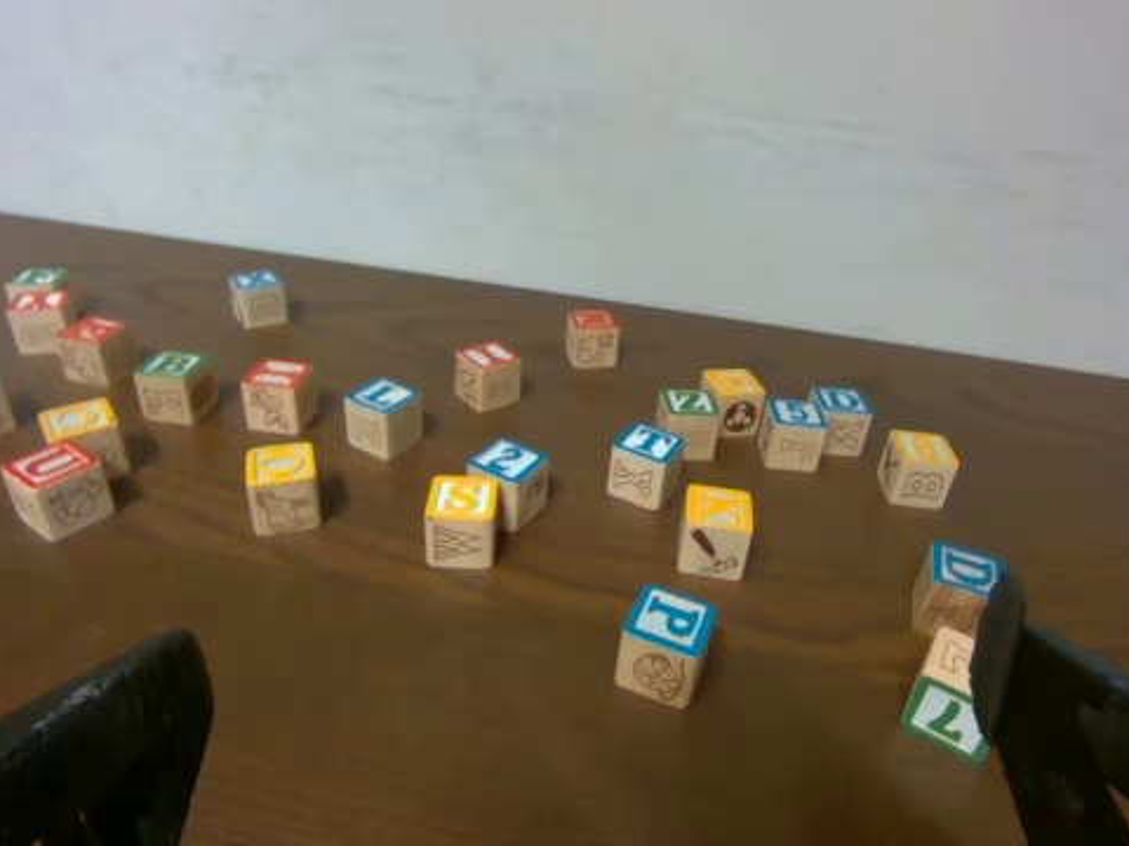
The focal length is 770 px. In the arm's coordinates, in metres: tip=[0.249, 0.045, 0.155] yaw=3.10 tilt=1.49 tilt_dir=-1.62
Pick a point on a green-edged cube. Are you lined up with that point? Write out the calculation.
Green-edged cube: at (942, 715)
Going straight down, the gripper lands: below the picture
Offset right in the picture ~ 0.142 m
Offset up in the picture ~ 0.130 m
Picture right, in the arm's axes = (cos(yaw), sin(yaw)) = (cos(3.10), sin(3.10)) = (-0.999, 0.042)
Picture up, in the arm's axes = (-sin(yaw), cos(yaw)) = (-0.042, -0.999)
Move = offset right * picture right + offset up * picture up = 0.142 * (-0.999, 0.042) + 0.130 * (-0.042, -0.999) = (-0.147, -0.124) m
Goal = tip + move = (0.249, 0.045) + (-0.147, -0.124) = (0.102, -0.079) m
Length of the move = sqrt((-0.147)**2 + (-0.124)**2) = 0.192 m
Lined up (within 0.02 m)? 0.192 >= 0.02, so no
